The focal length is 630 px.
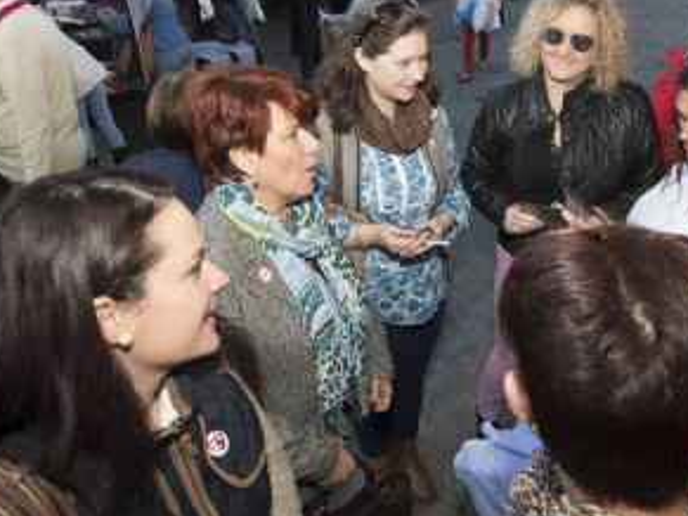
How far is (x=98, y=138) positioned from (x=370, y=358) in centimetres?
547

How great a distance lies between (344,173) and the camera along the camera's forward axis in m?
2.53

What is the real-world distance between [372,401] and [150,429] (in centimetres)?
140

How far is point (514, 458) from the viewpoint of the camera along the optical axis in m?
1.53

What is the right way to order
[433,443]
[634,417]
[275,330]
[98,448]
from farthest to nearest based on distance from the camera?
[433,443]
[275,330]
[98,448]
[634,417]

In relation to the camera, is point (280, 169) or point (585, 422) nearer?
point (585, 422)

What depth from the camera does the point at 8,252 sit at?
1.17 m

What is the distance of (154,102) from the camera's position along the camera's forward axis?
291 centimetres

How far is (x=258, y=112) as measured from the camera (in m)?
1.94

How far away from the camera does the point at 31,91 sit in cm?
406

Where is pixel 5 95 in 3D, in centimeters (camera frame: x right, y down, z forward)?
(-207, -103, 413)

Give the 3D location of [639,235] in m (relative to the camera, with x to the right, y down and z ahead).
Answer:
(0.45, -0.04, 0.92)

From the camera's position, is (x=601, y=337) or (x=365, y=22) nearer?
(x=601, y=337)

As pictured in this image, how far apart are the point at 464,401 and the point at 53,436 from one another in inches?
108

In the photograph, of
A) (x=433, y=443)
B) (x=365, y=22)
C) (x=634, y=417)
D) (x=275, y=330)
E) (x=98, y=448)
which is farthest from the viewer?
(x=433, y=443)

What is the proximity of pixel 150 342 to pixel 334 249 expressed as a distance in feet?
3.27

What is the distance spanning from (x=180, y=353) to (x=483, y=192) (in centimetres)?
177

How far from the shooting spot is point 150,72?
7360 millimetres

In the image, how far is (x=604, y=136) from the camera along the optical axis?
2.47m

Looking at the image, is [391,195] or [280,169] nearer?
[280,169]

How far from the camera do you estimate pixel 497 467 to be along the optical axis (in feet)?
5.06

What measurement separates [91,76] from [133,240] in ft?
13.8

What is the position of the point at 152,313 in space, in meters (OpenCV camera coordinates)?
(-0.36, 0.10, 1.28)
